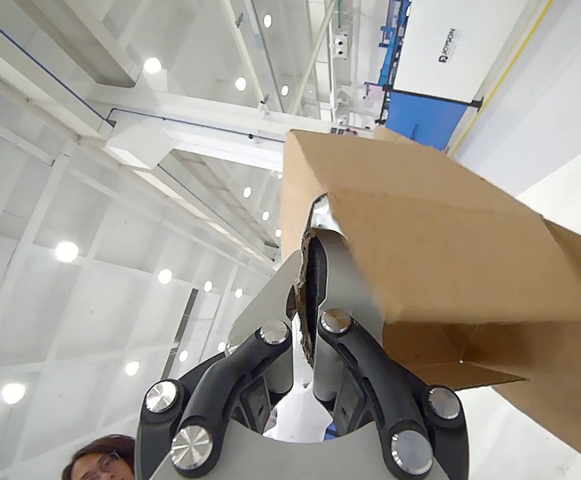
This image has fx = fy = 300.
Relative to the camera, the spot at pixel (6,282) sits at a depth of 2.663 m.
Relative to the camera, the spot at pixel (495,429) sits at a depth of 0.393 m.
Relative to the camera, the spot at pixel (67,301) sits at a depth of 3.228 m.
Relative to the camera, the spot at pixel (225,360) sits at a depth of 0.079 m.
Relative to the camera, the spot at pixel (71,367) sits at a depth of 3.377 m.
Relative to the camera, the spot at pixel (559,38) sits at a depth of 1.811 m.
